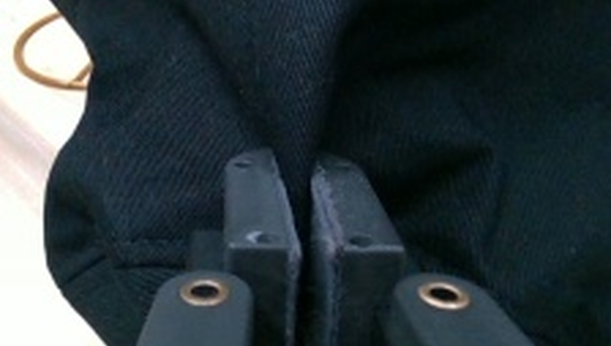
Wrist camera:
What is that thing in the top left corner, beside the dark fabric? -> It is a thin, curved, tan or brown loop that looks like a cord or a ring.
Tell me if the black cloth @ (470, 58) is beyond 0.2m from the camera. (yes/no) -> no
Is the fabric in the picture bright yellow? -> No, the fabric is very dark, close to black.
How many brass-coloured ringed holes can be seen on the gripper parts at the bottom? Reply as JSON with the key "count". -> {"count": 2}
